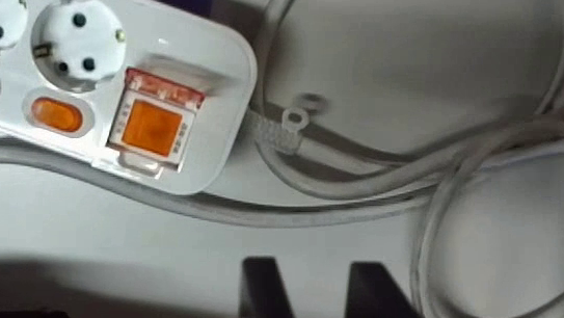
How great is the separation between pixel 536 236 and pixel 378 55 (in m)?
0.121

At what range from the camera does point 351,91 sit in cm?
36.7

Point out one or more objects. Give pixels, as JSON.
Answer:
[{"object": "pale cable", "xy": [278, 216]}]

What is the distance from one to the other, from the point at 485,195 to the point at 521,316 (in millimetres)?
69

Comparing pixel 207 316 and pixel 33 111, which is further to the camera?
pixel 207 316

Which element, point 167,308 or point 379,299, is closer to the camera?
point 379,299

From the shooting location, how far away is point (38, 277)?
36.8cm

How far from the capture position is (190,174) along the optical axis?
32.7 centimetres

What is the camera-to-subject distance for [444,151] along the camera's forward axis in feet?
1.223

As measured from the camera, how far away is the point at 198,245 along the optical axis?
0.375 metres

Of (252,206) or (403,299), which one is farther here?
(252,206)

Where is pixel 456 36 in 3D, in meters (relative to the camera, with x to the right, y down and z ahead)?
(0.078, -0.055, 0.367)

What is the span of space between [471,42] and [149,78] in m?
0.152

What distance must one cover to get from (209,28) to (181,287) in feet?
0.446

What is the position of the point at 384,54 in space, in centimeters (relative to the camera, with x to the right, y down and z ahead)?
(4.6, -4.7, 36.5)

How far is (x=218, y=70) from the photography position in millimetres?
317

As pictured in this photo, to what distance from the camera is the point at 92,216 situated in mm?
365

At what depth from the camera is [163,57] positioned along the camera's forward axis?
1.029 feet
